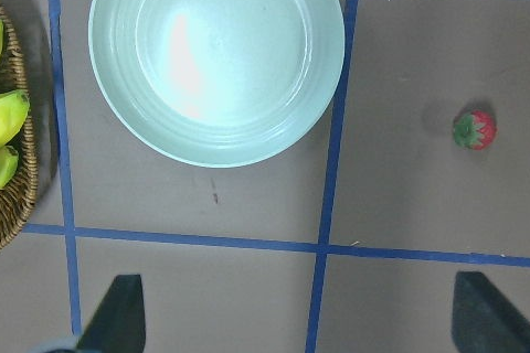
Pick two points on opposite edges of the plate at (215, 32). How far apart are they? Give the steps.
True span ≈ 19.5 cm
Edges: (88, 36), (343, 36)
Span in pixels = 343 - 88 = 255 px
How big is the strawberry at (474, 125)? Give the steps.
True span ≈ 3.1 cm
Edges: (474, 110), (474, 149)
Span in pixels = 149 - 110 = 39 px
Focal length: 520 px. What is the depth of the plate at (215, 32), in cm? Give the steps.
Distance from the camera = focal length · true span / span in pixels = 520 · 19.5 / 255 = 39.8 cm
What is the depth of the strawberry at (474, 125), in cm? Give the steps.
Distance from the camera = focal length · true span / span in pixels = 520 · 3.1 / 39 = 41.3 cm
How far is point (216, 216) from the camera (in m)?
0.47
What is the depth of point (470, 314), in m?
0.13
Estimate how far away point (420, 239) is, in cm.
47.3
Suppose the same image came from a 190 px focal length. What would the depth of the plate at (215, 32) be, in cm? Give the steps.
Distance from the camera = focal length · true span / span in pixels = 190 · 19.5 / 255 = 14.5 cm
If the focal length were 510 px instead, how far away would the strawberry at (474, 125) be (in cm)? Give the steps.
Distance from the camera = focal length · true span / span in pixels = 510 · 3.1 / 39 = 40.5 cm
